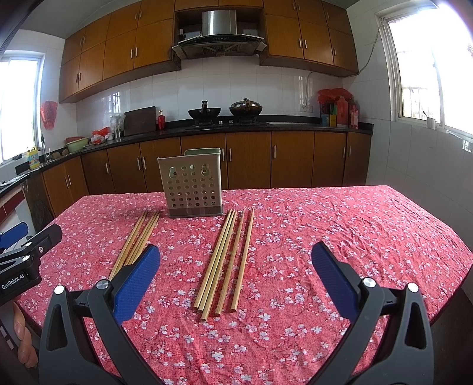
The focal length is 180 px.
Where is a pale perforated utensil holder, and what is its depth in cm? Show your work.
Position in the image: (191, 177)
Edges: (162, 184), (220, 181)
Apparent span = sqrt((220 - 162)^2 + (184 - 181)^2) = 58 px
Actual span ≈ 12.8 cm
Distance from the camera = focal length * actual span / apparent span = 180 * 12.8 / 58 = 39.7 cm
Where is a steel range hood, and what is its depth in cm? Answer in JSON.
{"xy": [219, 39], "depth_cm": 120.1}
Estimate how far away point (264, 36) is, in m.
1.327
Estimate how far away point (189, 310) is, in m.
0.191
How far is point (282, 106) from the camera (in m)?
1.899
